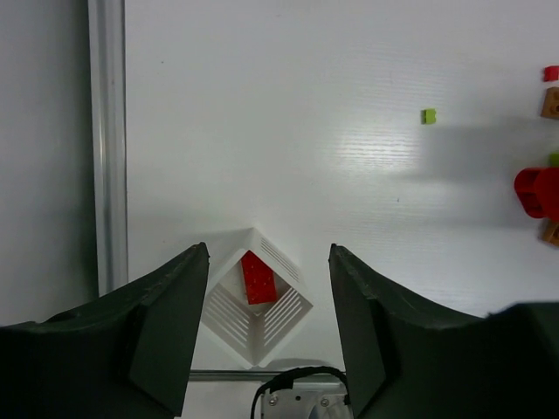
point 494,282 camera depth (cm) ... 40.5
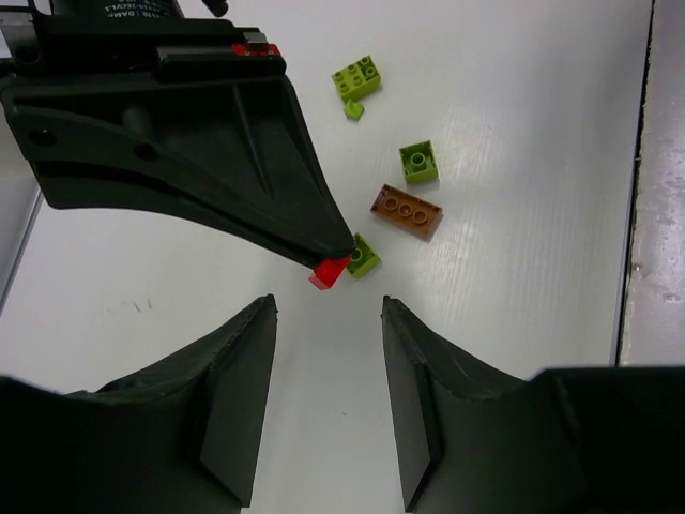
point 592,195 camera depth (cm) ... 37.1
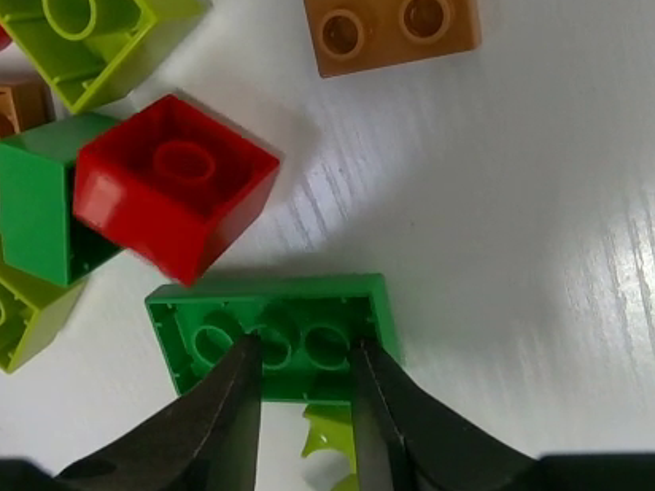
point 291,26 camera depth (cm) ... 13.3
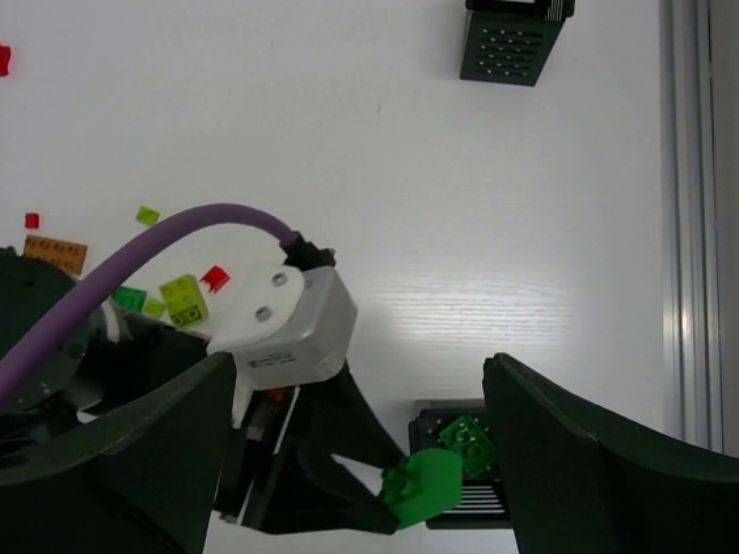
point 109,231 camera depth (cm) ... 53.0
